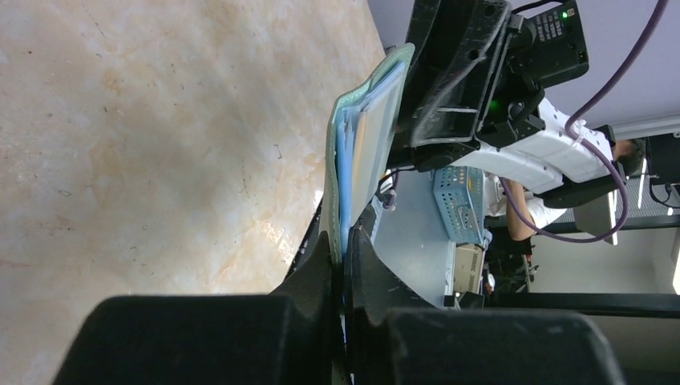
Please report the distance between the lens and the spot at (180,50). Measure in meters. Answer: 0.251 m
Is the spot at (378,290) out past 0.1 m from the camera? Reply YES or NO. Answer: NO
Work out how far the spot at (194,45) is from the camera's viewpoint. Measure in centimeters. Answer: 26.3 cm
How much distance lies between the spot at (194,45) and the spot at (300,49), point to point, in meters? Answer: 0.159 m
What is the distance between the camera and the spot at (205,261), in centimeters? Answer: 25.1 cm
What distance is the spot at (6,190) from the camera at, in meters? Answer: 0.158 m
